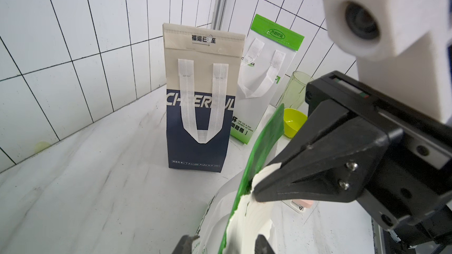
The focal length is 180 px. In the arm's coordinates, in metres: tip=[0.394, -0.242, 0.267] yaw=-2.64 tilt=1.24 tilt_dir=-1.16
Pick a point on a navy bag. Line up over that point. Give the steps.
Navy bag: at (199, 106)
Going straight down, the gripper lands at: (219, 242)
Offset right in the image ≈ -0.014 m
Offset up in the image ≈ 0.231 m
Image right, in the arm's axes = (cos(yaw), sin(yaw)) = (cos(-2.64), sin(-2.64)) = (-0.877, -0.481)
Image up, in the arm's axes = (-sin(yaw), cos(yaw)) = (0.481, -0.877)
Move = offset right * image right + offset up * image up = -0.014 * (-0.877, -0.481) + 0.231 * (0.481, -0.877) = (0.123, -0.196) m
New position = tip + move = (0.394, -0.242) + (0.123, -0.196) = (0.517, -0.438) m
Length of the move = sqrt(0.123^2 + (-0.196)^2) = 0.231 m
Lined up before moving (within 0.02 m)? 0.231 >= 0.02, so no
